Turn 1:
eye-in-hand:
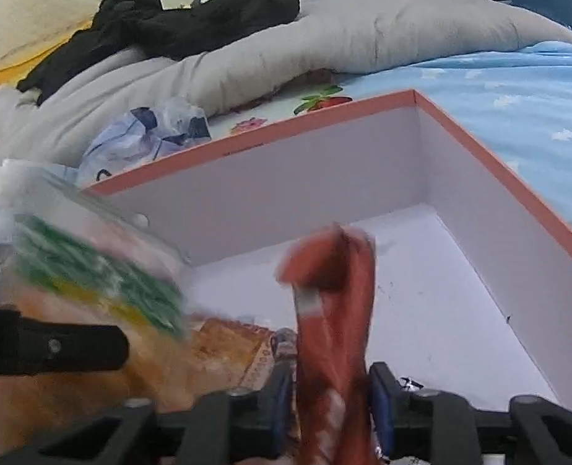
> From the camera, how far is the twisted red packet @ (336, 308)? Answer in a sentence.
The range from the camera to the twisted red packet @ (336, 308) is 5.3 in.
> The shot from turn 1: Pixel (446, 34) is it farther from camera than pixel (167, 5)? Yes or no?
No.
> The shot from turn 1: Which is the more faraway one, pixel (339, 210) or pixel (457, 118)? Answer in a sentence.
Of pixel (339, 210) and pixel (457, 118), the more distant from the viewpoint is pixel (457, 118).
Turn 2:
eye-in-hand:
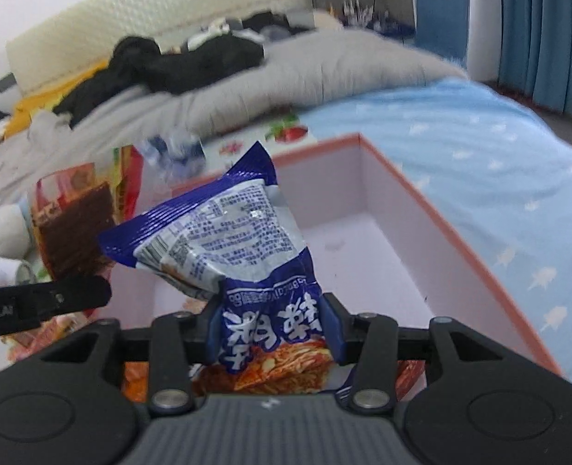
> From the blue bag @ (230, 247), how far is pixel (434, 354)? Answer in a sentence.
The segment joining the blue bag @ (230, 247) and pixel (434, 354) has a length of 3.5 in.
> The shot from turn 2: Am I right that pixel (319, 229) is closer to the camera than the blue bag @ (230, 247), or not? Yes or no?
No.
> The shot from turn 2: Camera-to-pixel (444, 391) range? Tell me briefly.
Pixel (444, 391) has a depth from the camera of 2.2 in.
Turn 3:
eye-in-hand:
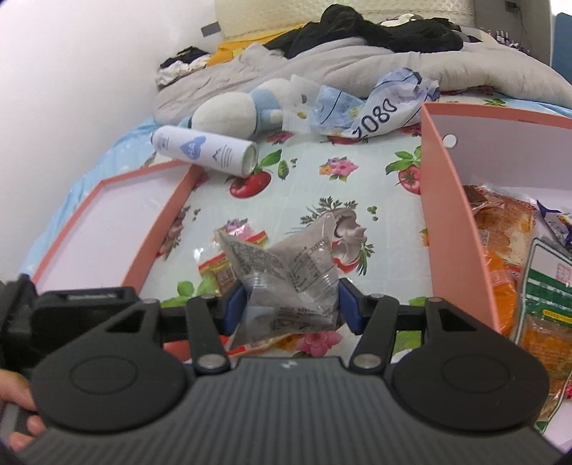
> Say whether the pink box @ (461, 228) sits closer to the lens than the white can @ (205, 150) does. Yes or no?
Yes.
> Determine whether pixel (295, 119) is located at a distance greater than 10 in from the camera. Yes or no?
Yes.
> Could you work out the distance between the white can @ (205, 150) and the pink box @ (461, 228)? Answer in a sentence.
The white can @ (205, 150) and the pink box @ (461, 228) sit about 14.5 in from each other.
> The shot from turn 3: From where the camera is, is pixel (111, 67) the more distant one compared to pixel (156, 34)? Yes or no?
No.
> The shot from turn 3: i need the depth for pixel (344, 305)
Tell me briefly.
The picture puts pixel (344, 305) at a depth of 4.6 in.
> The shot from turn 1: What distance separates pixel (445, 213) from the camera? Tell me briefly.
Pixel (445, 213) appears at a camera distance of 14.6 in.
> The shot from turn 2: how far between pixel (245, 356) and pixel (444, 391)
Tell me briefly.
The 3D distance between pixel (245, 356) and pixel (444, 391) comes to 3.1 in.
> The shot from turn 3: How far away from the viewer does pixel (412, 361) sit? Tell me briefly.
In camera coordinates, pixel (412, 361) has a depth of 2.1 in.
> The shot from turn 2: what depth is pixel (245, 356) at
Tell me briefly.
The distance from the camera to pixel (245, 356) is 4.7 in.
